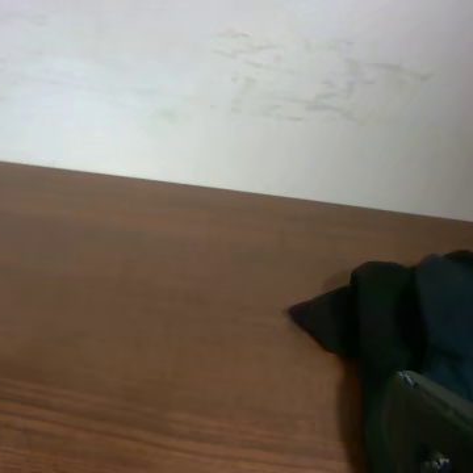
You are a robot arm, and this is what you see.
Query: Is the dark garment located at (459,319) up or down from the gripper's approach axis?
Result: down
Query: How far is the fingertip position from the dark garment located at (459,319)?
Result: 0.291m
